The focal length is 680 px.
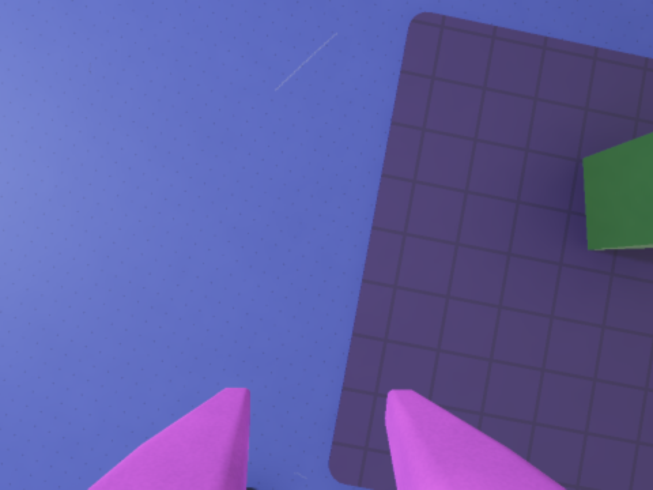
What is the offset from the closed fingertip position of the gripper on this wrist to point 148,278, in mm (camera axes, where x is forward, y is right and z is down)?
(229, -98, -16)

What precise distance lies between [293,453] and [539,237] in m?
0.187

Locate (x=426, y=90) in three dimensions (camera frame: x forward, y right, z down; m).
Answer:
(0.398, 0.058, -0.089)

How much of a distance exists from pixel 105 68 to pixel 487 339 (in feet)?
0.875

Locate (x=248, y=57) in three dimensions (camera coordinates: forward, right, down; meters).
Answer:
(0.390, -0.045, -0.107)

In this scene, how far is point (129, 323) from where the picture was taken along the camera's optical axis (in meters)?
0.377

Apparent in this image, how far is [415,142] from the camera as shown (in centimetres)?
39.6

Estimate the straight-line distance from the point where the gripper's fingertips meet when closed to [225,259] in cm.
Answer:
24.2

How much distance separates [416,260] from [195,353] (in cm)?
13.6

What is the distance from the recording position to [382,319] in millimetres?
389

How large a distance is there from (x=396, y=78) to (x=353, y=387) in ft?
0.587

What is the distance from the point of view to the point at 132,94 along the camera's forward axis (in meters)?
0.383

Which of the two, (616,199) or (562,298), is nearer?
(616,199)

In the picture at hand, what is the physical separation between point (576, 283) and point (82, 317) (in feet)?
0.924

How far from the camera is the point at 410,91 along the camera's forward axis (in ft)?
1.302

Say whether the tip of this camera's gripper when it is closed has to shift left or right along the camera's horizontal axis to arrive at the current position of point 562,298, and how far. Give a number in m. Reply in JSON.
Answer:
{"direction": "right", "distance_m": 0.137}

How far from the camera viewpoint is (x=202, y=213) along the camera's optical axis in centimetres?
38.3

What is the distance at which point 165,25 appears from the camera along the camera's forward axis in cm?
38.7

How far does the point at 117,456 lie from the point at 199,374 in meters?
0.063

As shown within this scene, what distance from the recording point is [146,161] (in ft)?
1.253

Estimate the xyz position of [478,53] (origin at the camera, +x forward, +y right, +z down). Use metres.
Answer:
(0.402, 0.088, -0.111)

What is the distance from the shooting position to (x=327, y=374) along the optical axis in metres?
0.386
